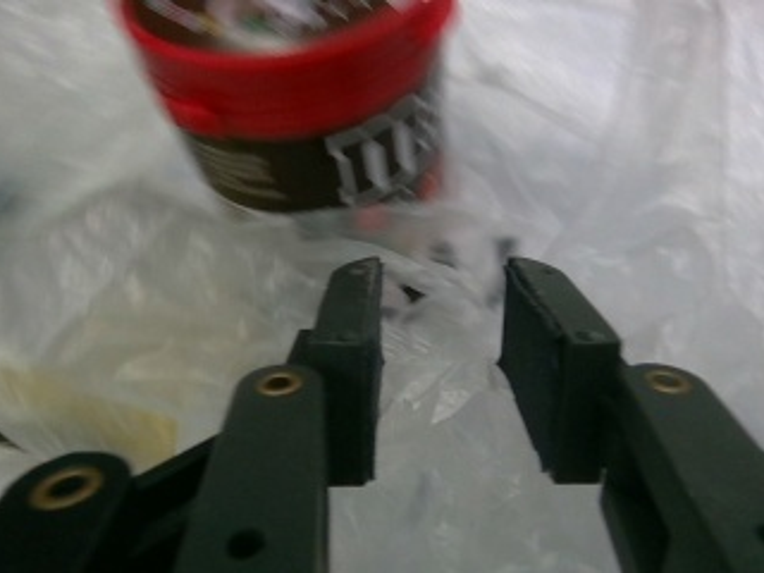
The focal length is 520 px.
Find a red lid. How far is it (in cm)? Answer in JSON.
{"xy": [302, 91], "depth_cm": 8.9}
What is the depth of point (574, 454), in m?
0.073
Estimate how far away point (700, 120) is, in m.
0.176
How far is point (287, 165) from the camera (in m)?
0.103
